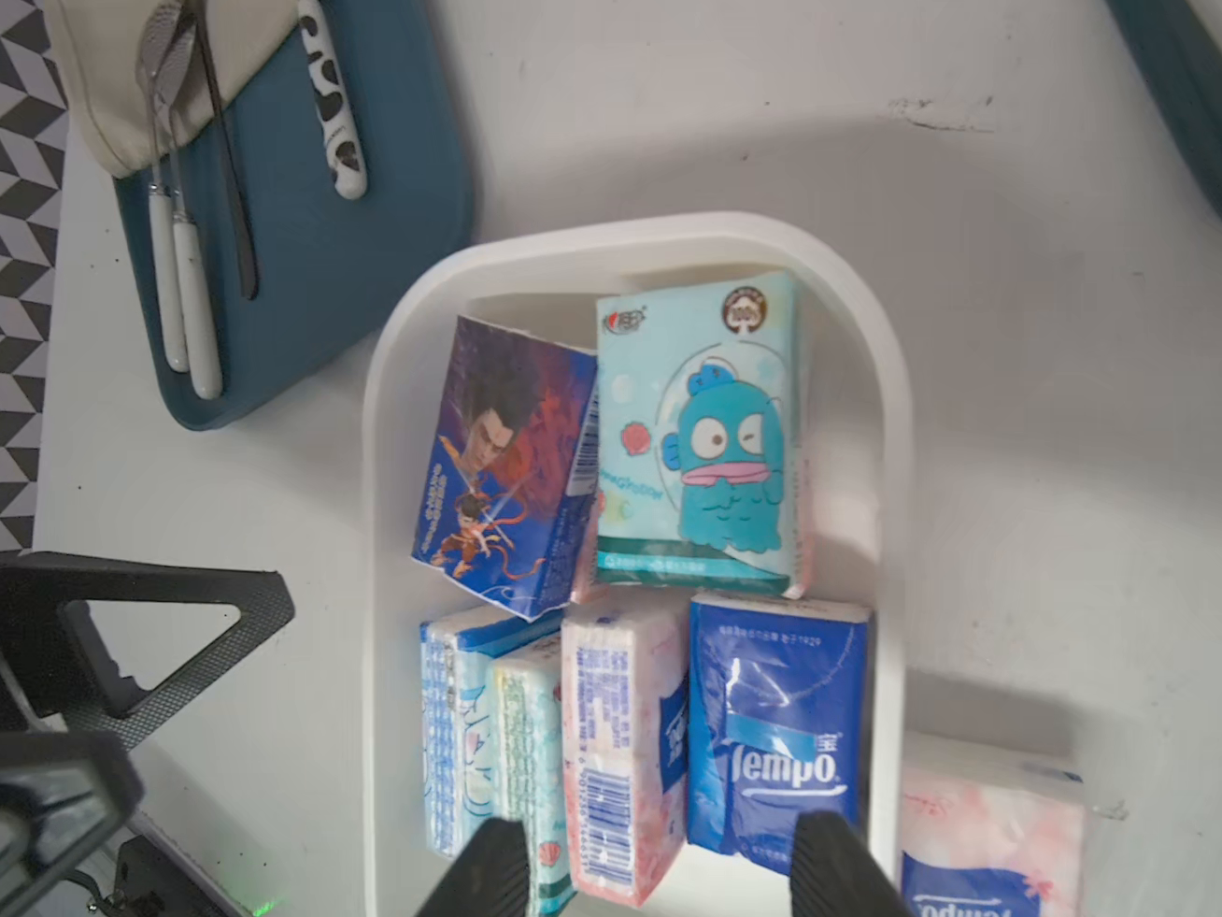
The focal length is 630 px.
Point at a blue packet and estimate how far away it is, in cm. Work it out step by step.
Pixel: (777, 680)
Edge pixels: (771, 868), (780, 601)
Span in pixels = √((780 - 771)² + (868 - 601)²) = 267 px
Physical span ≈ 6.4 cm
Distance = focal length × physical span / span in pixels = 630 × 6.4 / 267 = 15.1 cm
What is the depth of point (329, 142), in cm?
26.8
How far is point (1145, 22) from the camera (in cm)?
14.8
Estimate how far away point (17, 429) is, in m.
0.474
